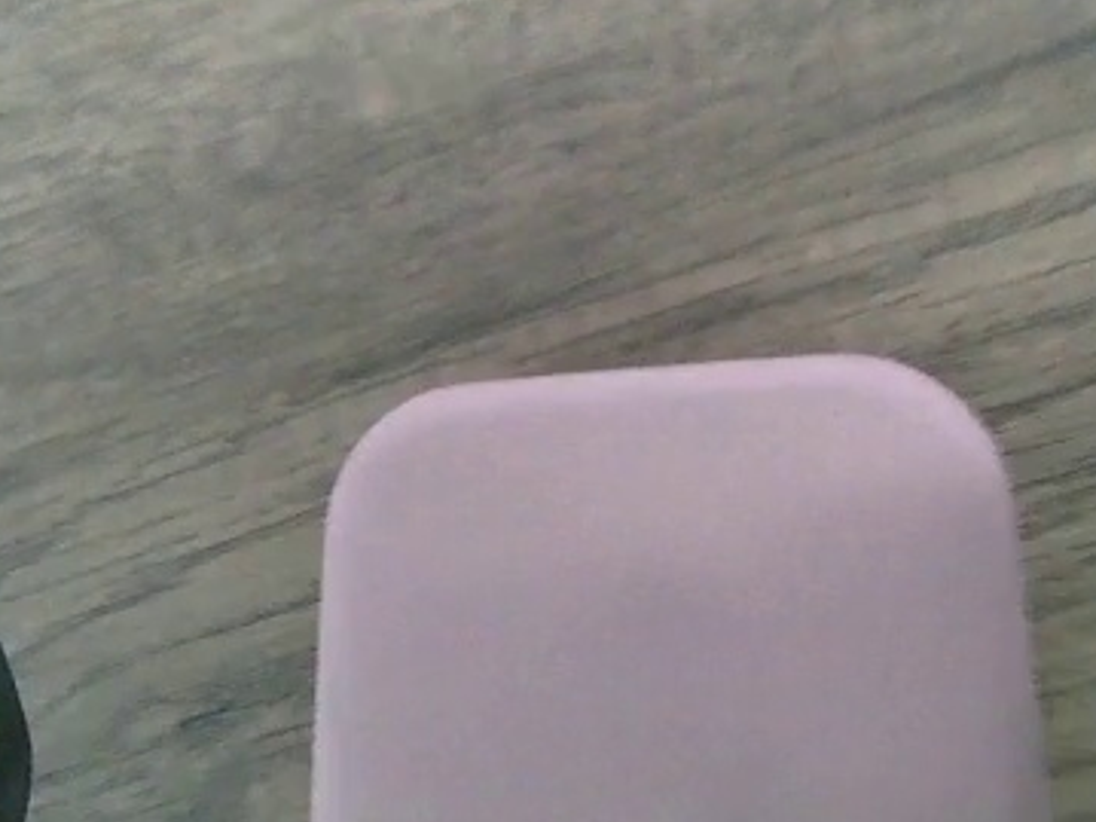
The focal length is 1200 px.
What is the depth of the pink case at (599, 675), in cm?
11.5
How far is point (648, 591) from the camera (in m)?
0.112
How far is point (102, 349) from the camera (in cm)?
17.5
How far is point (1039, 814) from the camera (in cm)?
9.8
